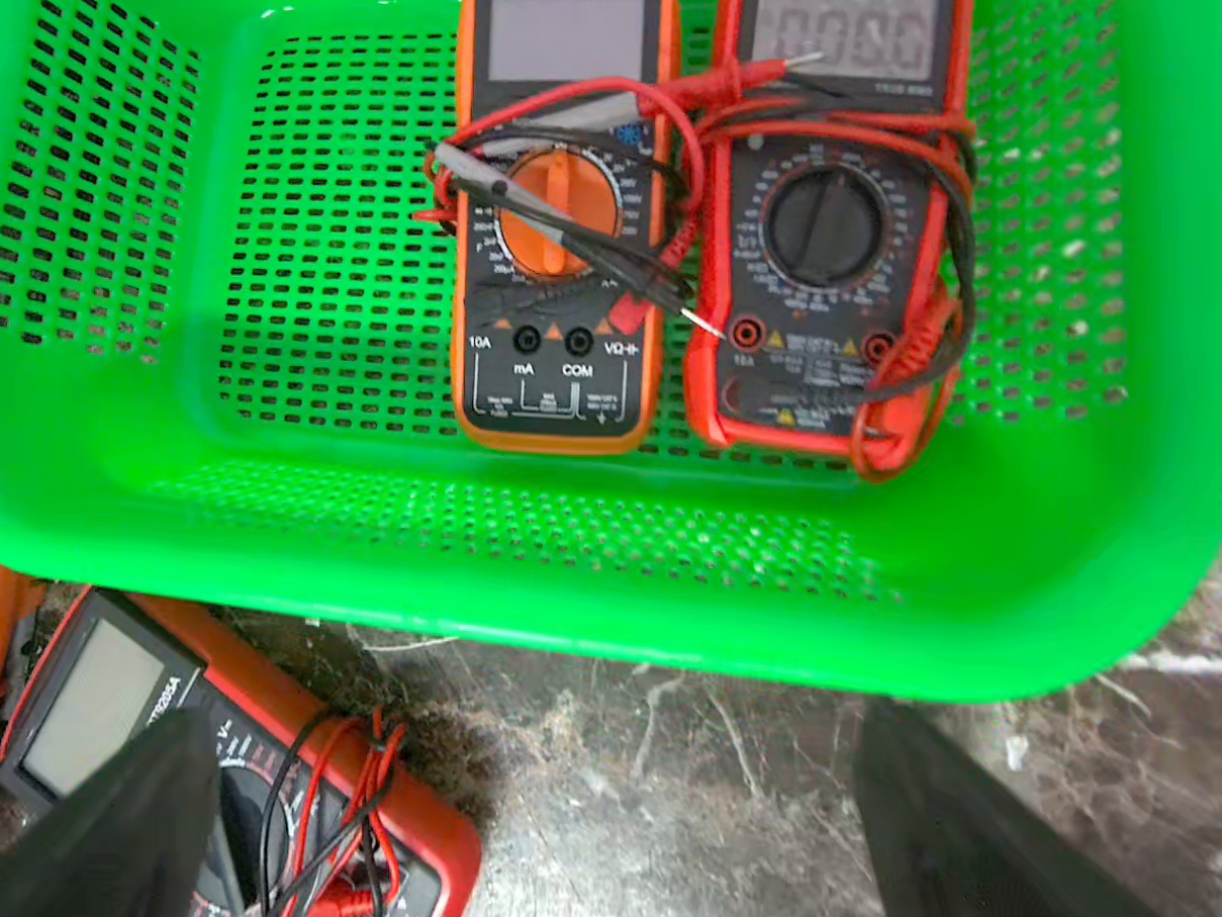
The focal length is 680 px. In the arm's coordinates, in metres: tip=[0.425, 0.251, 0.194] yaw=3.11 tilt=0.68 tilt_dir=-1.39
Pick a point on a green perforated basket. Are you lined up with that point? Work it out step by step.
Green perforated basket: pixel (566, 625)
Where the gripper would land, going straight down: (588, 641)
Offset right in the picture ~ -0.006 m
Offset up in the picture ~ 0.003 m
Picture right, in the arm's axes = (cos(yaw), sin(yaw)) = (cos(3.11), sin(3.11)) = (-1.000, 0.032)
Picture up, in the arm's axes = (-sin(yaw), cos(yaw)) = (-0.032, -1.000)
Move = offset right * picture right + offset up * picture up = -0.006 * (-1.000, 0.032) + 0.003 * (-0.032, -1.000) = (0.006, -0.003) m
Goal = tip + move = (0.425, 0.251) + (0.006, -0.003) = (0.431, 0.248) m
Length of the move = sqrt(0.006**2 + (-0.003)**2) = 0.007 m
Lined up (within 0.02 m)? 0.007 < 0.02, so yes
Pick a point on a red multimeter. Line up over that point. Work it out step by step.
Red multimeter: pixel (830, 194)
Where the gripper would land, going straight down: (588, 641)
Offset right in the picture ~ 0.074 m
Offset up in the picture ~ 0.122 m
Picture right, in the arm's axes = (cos(yaw), sin(yaw)) = (cos(3.11), sin(3.11)) = (-1.000, 0.032)
Picture up, in the arm's axes = (-sin(yaw), cos(yaw)) = (-0.032, -1.000)
Move = offset right * picture right + offset up * picture up = 0.074 * (-1.000, 0.032) + 0.122 * (-0.032, -1.000) = (-0.078, -0.120) m
Goal = tip + move = (0.425, 0.251) + (-0.078, -0.120) = (0.347, 0.131) m
Length of the move = sqrt((-0.078)**2 + (-0.120)**2) = 0.143 m
Already lined up (within 0.02 m)? 0.143 >= 0.02, so no
